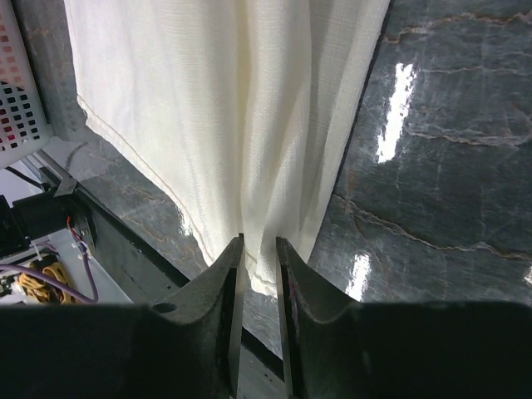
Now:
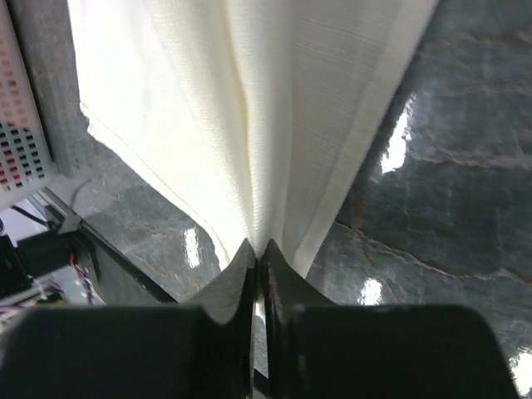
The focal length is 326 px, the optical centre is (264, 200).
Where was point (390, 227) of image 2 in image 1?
[381, 199]
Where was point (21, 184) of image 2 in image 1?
[15, 144]
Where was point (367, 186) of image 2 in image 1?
[363, 159]
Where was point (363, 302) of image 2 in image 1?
[352, 269]
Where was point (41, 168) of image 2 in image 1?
[36, 129]
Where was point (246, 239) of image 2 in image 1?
moved
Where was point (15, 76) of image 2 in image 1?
[6, 31]
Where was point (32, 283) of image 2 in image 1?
[29, 244]
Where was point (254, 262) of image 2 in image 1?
moved
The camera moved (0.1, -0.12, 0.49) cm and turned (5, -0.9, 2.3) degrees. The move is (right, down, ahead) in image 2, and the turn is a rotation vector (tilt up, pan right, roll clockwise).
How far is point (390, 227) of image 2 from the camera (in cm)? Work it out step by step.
Match in image 1: (381, 199)
Lens distortion: small
With the camera's turn undone = (381, 199) rotated by (-5, 0.9, -2.3) degrees = (388, 223)
Parallax in y = 223 - 227 = -4 px, too small to triangulate
Depth ≈ 12.1 cm
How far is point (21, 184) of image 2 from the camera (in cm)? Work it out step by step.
Match in image 1: (15, 144)
Lens distortion: small
With the camera's turn undone = (15, 144) rotated by (-5, 0.9, -2.3) degrees = (24, 183)
Parallax in x = 24 - 21 = 3 px, too small to triangulate
Depth ≈ 39.6 cm
